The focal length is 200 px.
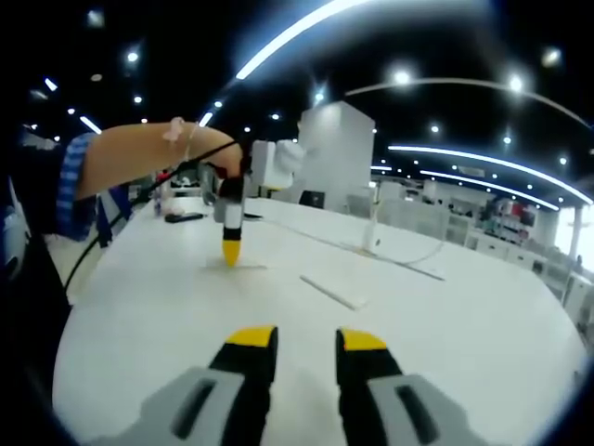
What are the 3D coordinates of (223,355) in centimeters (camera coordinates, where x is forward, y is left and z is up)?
(7.2, 3.7, -5.4)

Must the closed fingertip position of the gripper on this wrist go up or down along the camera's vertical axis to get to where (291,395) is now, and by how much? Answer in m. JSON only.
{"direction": "down", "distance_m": 0.055}

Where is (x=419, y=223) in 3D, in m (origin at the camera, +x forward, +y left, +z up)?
(1.063, -0.724, 0.080)

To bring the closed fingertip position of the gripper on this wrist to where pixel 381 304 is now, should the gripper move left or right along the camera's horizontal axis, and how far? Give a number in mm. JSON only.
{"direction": "right", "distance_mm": 93}

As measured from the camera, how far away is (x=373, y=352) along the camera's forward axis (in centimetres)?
7.7

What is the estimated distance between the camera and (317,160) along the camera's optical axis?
358.3cm

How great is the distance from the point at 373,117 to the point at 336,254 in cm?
429.8

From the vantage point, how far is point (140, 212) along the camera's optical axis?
0.636 m

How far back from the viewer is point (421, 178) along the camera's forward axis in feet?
15.385

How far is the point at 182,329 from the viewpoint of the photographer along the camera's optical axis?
0.467ft

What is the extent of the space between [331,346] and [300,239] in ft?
1.231

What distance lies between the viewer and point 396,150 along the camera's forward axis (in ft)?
15.768

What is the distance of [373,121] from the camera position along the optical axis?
3644 mm

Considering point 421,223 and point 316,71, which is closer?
point 421,223

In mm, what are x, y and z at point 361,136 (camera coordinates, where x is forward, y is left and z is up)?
(3566, -1204, 2082)

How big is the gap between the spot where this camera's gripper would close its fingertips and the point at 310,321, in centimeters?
7.4

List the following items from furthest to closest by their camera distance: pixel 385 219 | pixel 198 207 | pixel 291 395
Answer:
1. pixel 385 219
2. pixel 198 207
3. pixel 291 395

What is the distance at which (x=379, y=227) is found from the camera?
929 millimetres

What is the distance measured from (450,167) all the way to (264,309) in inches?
235.58

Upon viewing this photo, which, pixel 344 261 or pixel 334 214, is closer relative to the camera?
pixel 344 261

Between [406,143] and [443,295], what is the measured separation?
5.379 meters

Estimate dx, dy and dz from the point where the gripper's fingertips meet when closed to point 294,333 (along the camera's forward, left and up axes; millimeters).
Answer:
(43, 20, -37)

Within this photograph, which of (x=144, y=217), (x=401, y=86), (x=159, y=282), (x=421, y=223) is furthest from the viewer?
(x=401, y=86)

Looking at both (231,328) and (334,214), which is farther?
(334,214)

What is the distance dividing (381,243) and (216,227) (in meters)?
0.506

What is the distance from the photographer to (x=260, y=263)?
327 millimetres

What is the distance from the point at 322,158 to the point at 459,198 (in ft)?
12.732
